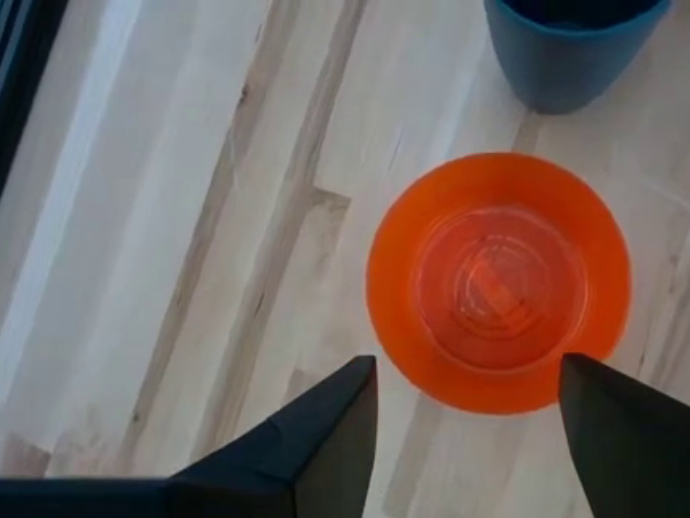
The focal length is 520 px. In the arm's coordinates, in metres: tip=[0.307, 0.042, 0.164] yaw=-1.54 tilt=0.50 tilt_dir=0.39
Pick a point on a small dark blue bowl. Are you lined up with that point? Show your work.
Small dark blue bowl: pixel (566, 41)
Spot straight below the gripper: (494, 368)
Gap right in the image ≈ 0.032 m
Gap up in the image ≈ 0.115 m
Image right, in the arm's axes = (cos(yaw), sin(yaw)) = (cos(-1.54), sin(-1.54)) = (0.031, -1.000)
Image up, in the arm's axes = (-sin(yaw), cos(yaw)) = (1.000, 0.031)
Move = gap right × image right + gap up × image up = 0.032 × (0.031, -1.000) + 0.115 × (1.000, 0.031) = (0.116, -0.028) m
New position = tip + move = (0.307, 0.042) + (0.116, -0.028) = (0.423, 0.014) m
Length of the move = √(0.116² + (-0.028)²) = 0.119 m
Lined up (within 0.02 m)? 0.119 ≥ 0.02, so no
